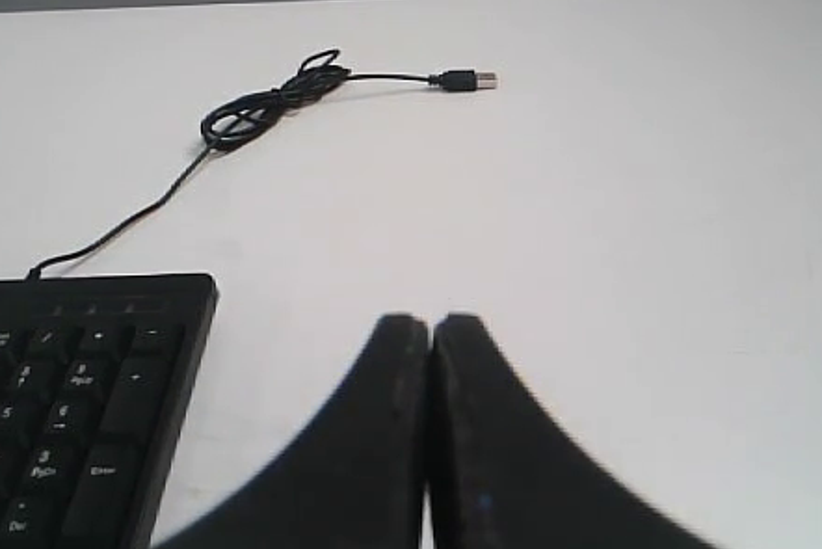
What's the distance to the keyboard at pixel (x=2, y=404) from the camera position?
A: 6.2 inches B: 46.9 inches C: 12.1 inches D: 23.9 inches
C
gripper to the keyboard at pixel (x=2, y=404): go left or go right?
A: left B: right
A
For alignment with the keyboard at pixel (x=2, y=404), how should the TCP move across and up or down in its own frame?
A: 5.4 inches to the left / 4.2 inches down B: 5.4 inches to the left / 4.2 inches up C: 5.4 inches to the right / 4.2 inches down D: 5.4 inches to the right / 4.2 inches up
A
